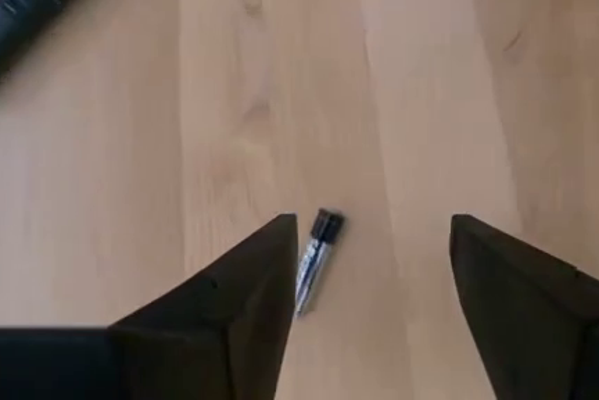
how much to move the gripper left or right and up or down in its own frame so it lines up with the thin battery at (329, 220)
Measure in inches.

left 0.6 in, down 1.1 in

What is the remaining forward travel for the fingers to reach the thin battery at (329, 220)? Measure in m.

approximately 0.058 m

